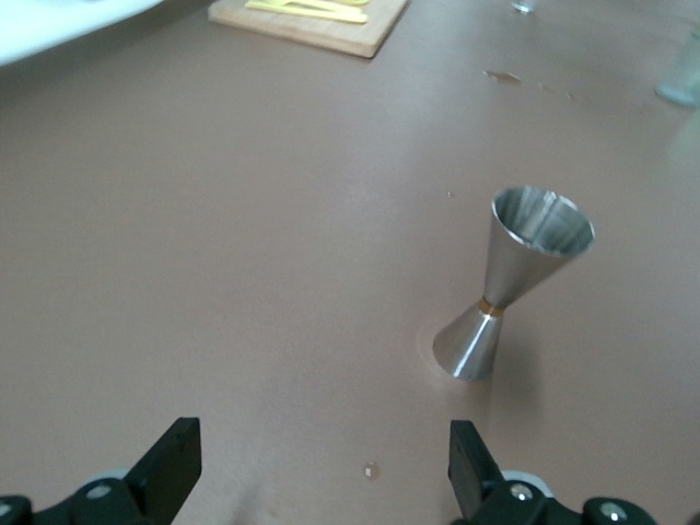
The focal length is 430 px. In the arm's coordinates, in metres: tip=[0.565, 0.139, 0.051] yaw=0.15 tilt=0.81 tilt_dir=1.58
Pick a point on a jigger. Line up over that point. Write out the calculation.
Jigger: pixel (515, 282)
Where the gripper would land: (316, 472)
Gap right in the picture: about 0.089 m
Gap up in the picture: about 0.066 m
Picture right, in the arm's axes = (cos(yaw), sin(yaw)) = (cos(0.15), sin(0.15)) = (0.989, 0.149)
Picture up, in the arm's axes = (-sin(yaw), cos(yaw)) = (-0.149, 0.989)
Move = gap right * picture right + gap up * picture up = 0.089 * (0.989, 0.149) + 0.066 * (-0.149, 0.989) = (0.078, 0.079) m
Target = tip + move = (0.565, 0.139) + (0.078, 0.079) = (0.643, 0.218) m
Distance to move = sqrt(0.078^2 + 0.079^2) = 0.111 m
Lined up before moving (within 0.02 m)? 0.111 >= 0.02, so no
